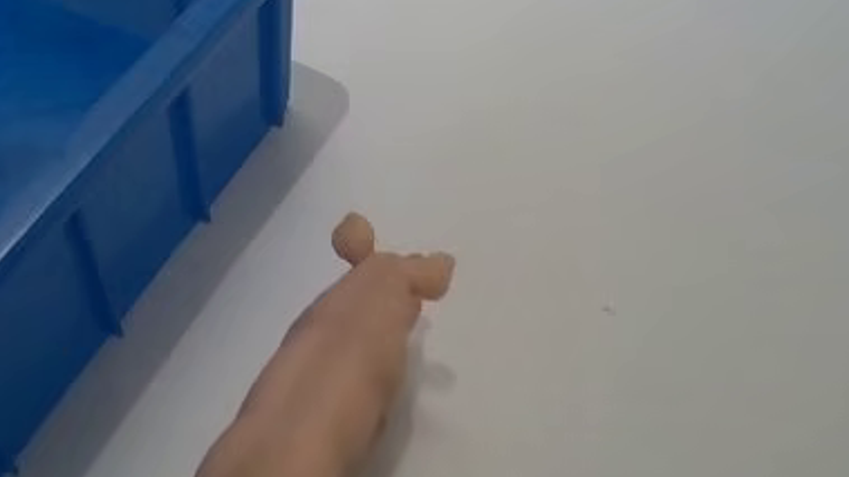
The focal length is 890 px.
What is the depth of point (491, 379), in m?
0.243
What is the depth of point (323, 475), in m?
0.180
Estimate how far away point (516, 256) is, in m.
0.267
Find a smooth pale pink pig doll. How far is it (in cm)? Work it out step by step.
Pixel: (316, 404)
Endpoints: (250, 390), (373, 445)
Span in pixels = √((373 - 250)² + (445 - 390)²) = 135 px
Physical span ≈ 3.0 cm
Depth = focal length × physical span / span in pixels = 890 × 3.0 / 135 = 19.8 cm
